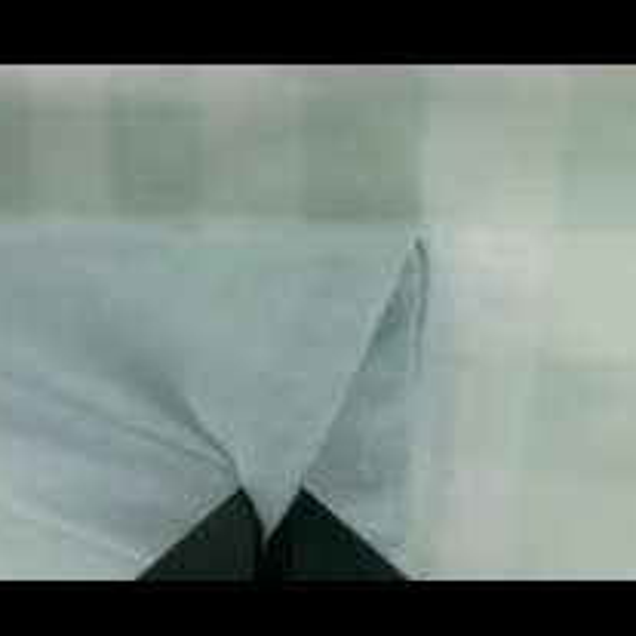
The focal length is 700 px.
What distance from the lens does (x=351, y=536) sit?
0.150m

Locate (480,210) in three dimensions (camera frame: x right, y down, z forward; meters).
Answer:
(0.050, -0.033, 0.225)

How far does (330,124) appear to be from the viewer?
237 millimetres

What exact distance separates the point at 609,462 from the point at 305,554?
12.6 centimetres

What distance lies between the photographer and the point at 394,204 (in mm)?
238

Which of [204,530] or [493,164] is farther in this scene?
[493,164]

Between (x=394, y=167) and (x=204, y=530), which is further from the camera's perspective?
(x=394, y=167)

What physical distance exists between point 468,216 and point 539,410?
0.218 ft

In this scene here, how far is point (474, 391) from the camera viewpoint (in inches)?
9.48

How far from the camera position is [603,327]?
219 millimetres

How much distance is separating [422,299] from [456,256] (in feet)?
0.058

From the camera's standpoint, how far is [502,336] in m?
0.235

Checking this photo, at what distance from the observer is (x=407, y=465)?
251mm

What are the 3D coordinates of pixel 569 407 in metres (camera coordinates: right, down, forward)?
(0.079, 0.028, 0.228)

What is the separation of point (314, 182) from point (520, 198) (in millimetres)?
67

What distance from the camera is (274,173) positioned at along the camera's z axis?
0.246 metres

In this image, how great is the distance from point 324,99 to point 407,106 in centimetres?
2.7

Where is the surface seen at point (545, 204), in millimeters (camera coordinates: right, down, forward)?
(67, -34, 218)

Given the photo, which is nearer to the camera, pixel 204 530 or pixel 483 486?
pixel 204 530

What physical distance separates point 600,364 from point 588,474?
0.123ft

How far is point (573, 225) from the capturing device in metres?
0.217
